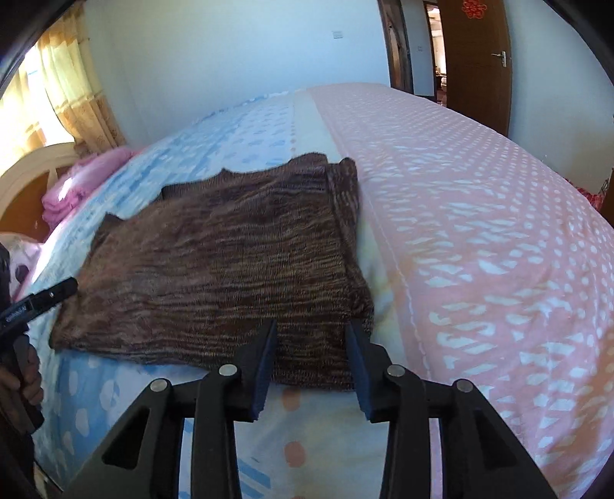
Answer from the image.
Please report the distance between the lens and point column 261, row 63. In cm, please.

147.7 centimeters

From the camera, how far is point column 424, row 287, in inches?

5.4 inches

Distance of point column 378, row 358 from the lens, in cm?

8.4 centimeters

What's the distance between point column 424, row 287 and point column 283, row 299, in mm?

90 millimeters

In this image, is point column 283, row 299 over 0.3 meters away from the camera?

No

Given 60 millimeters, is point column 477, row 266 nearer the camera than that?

No

